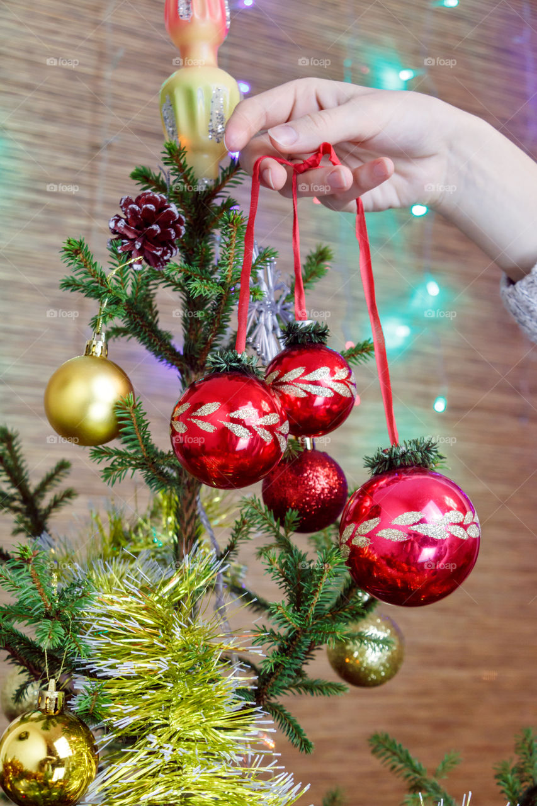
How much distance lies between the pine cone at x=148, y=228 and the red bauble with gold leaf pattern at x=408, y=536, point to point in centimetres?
20.1
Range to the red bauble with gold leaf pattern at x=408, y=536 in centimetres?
43.4
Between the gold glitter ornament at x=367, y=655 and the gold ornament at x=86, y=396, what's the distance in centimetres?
25.2
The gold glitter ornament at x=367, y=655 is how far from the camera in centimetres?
62.0
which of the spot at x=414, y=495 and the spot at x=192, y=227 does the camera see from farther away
spot at x=192, y=227
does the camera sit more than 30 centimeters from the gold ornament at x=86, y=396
yep
